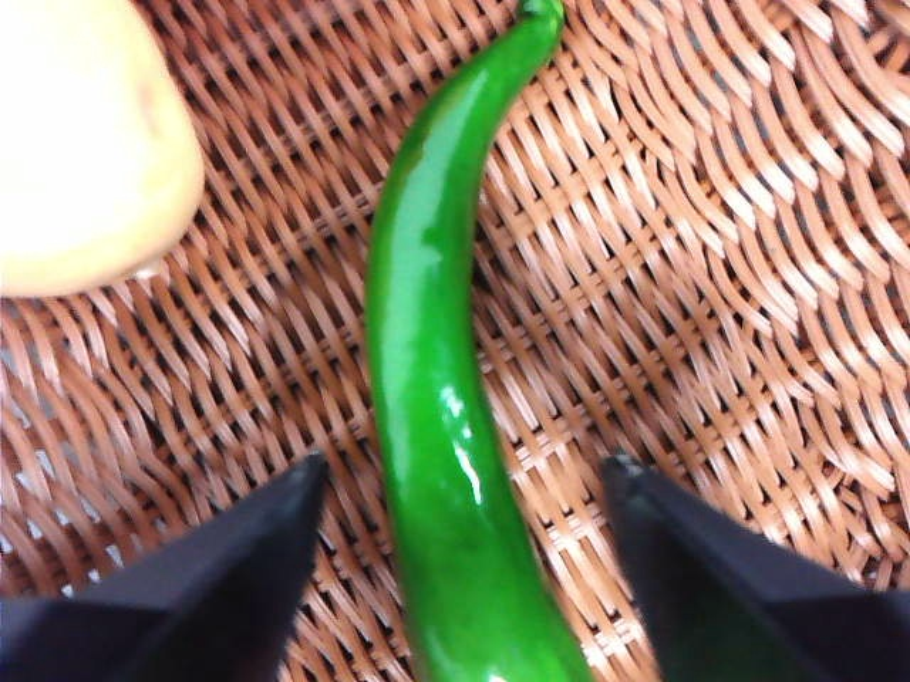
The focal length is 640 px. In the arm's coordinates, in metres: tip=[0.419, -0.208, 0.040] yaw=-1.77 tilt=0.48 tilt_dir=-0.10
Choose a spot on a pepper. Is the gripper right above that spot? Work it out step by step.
Pepper: pixel (434, 412)
Going straight down, the gripper lands at: (465, 472)
Error right in the image ≈ -0.005 m
Error up in the image ≈ 0.012 m
Image right, in the arm's axes = (cos(yaw), sin(yaw)) = (cos(-1.77), sin(-1.77)) = (-0.198, -0.980)
Image up, in the arm's axes = (-sin(yaw), cos(yaw)) = (0.980, -0.198)
Move = error right * image right + error up * image up = -0.005 * (-0.198, -0.980) + 0.012 * (0.980, -0.198) = (0.013, 0.003) m
New position = tip + move = (0.419, -0.208) + (0.013, 0.003) = (0.432, -0.205) m
Length of the move = sqrt(0.013^2 + 0.003^2) = 0.013 m
Lined up (within 0.02 m)? 0.013 < 0.02, so yes
